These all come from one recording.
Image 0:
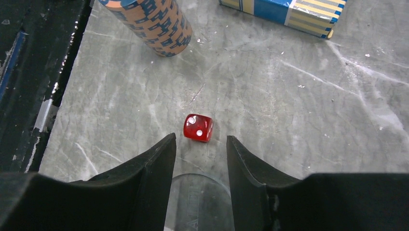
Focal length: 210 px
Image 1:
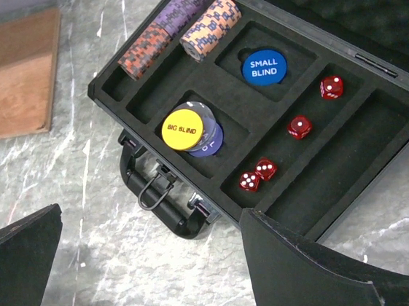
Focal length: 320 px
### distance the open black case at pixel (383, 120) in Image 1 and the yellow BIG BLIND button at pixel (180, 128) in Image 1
206 mm

